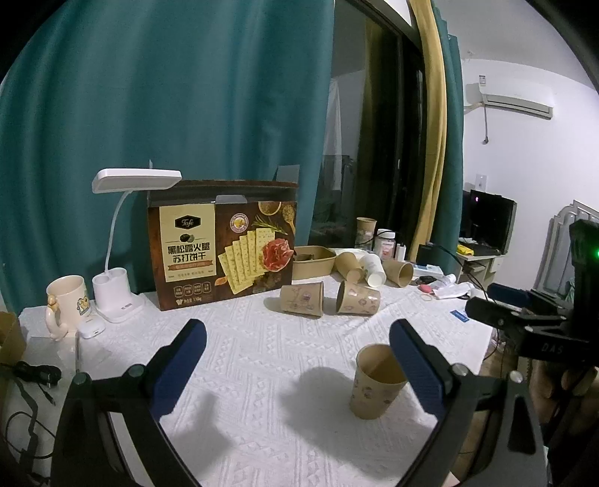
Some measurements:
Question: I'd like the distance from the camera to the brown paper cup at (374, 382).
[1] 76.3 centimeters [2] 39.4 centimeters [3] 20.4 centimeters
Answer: [3] 20.4 centimeters

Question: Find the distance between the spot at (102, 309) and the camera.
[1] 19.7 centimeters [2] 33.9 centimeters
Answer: [2] 33.9 centimeters

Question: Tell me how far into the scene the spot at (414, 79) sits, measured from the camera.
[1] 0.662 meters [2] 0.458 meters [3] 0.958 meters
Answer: [3] 0.958 meters

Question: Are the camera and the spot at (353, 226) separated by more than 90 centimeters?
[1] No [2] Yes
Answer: [2] Yes

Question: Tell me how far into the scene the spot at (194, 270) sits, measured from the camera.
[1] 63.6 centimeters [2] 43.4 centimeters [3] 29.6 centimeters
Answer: [2] 43.4 centimeters

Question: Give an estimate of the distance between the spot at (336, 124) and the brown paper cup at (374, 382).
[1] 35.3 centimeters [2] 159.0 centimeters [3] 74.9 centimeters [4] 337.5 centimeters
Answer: [2] 159.0 centimeters

